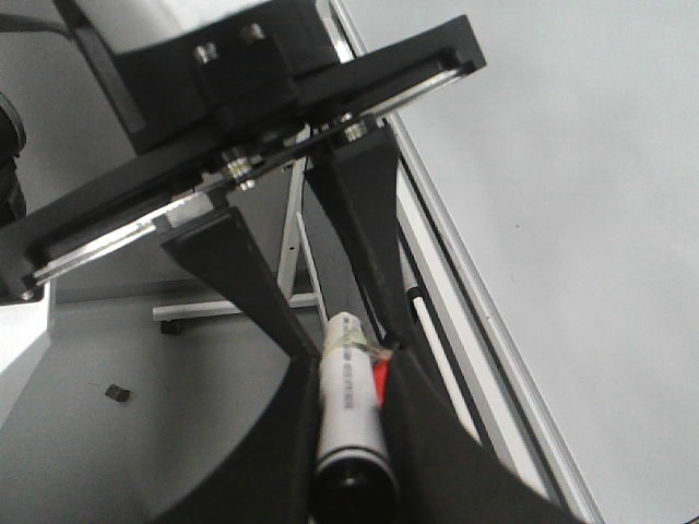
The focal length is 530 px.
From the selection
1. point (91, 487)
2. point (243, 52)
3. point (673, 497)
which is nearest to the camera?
point (243, 52)

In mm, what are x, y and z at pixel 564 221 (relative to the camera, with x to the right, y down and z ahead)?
(124, -18, 317)

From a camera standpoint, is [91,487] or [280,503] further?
[91,487]

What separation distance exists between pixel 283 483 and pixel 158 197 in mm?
114

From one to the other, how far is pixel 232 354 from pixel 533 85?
3.372 ft

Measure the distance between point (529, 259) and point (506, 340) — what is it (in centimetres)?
6.3

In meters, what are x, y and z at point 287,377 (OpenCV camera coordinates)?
(-0.012, 0.024, 0.101)

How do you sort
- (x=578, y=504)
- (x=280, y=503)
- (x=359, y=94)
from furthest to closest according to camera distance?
(x=578, y=504) → (x=359, y=94) → (x=280, y=503)

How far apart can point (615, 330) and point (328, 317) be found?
1.853 feet

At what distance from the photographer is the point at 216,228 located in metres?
0.157

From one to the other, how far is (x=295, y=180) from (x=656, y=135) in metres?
0.758

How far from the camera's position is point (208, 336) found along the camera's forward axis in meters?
1.241

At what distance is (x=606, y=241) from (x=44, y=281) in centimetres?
26.1

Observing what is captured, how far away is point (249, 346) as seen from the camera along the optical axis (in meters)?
1.246

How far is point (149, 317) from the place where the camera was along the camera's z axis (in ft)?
4.081

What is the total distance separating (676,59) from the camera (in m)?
0.242

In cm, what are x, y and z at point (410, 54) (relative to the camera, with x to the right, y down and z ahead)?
(1.8, -6.2, 16.9)

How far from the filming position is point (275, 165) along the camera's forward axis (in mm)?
167

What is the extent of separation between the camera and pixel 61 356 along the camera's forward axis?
3.759 ft

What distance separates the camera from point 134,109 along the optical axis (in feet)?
0.473

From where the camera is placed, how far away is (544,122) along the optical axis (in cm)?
32.8

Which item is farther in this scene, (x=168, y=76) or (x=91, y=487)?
(x=91, y=487)
